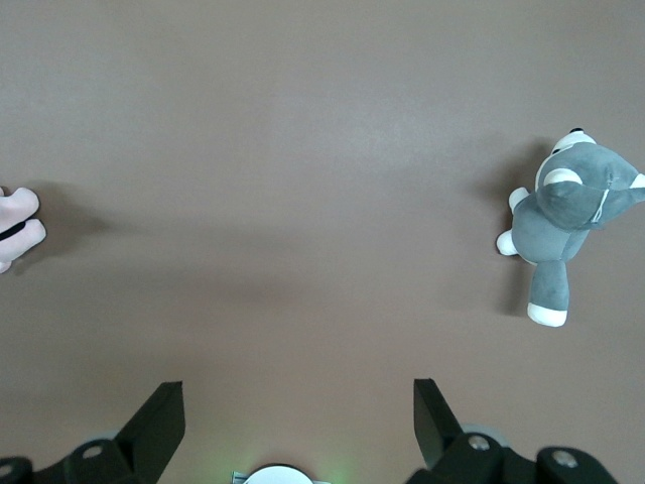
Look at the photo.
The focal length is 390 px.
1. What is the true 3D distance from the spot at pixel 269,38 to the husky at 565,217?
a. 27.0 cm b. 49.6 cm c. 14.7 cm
b.
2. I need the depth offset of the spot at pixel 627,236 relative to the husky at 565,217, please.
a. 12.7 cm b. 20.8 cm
a.
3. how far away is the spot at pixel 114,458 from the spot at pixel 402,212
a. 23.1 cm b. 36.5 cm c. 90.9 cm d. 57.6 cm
d.
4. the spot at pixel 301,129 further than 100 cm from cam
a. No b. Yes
a.
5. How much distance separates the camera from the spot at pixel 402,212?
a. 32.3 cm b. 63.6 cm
b.
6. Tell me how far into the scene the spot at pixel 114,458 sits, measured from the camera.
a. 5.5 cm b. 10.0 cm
b.
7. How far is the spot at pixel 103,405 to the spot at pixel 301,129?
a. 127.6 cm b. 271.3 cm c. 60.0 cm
c.
